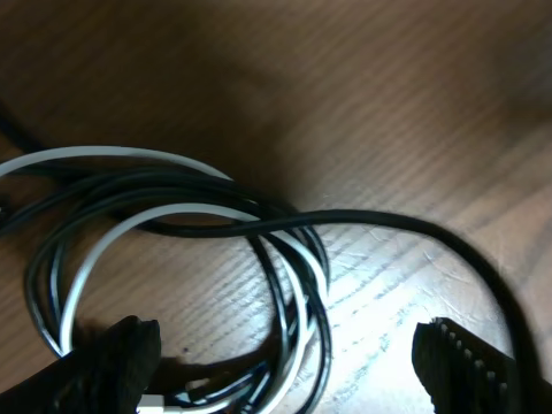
### In this image, which is closer: the spot at (258,365) or the spot at (82,100)?
the spot at (82,100)

### Which sits in front relative to the camera, the spot at (449,375) or the spot at (206,244)?
the spot at (449,375)

### How much distance separates the camera from the spot at (526,117)?
14.8 centimeters

### Judging from the image, how far is the spot at (373,314) from the spot at (449,375)?
7.3 centimeters

### In three-dimensional space, how far apart are the spot at (258,365) and the spot at (186,171)?
8.3 centimeters

### Does the camera see the spot at (373,314) from a shorter distance than the spot at (186,171)? (yes/no)
no

